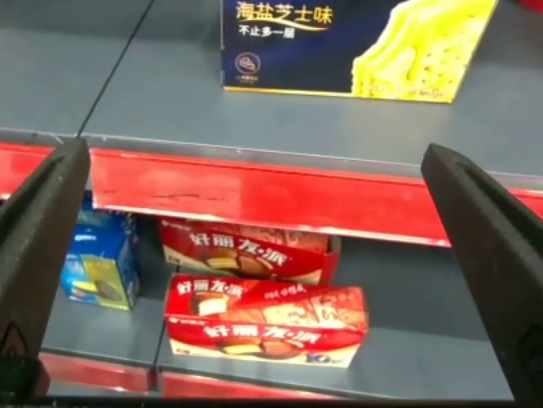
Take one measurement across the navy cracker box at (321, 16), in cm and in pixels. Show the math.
True size ≈ 15.6 cm
Edges: (220, 16), (491, 16)
Apparent size = 491 − 220 = 271 px
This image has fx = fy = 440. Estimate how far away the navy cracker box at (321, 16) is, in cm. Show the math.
Depth = focal length × true size ÷ apparent size = 440 × 15.6 ÷ 271 = 25.3 cm
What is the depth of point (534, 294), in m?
0.078
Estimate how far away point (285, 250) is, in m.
0.561
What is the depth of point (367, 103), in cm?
29.2
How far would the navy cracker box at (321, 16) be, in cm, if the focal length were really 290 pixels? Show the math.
Depth = focal length × true size ÷ apparent size = 290 × 15.6 ÷ 271 = 16.7 cm
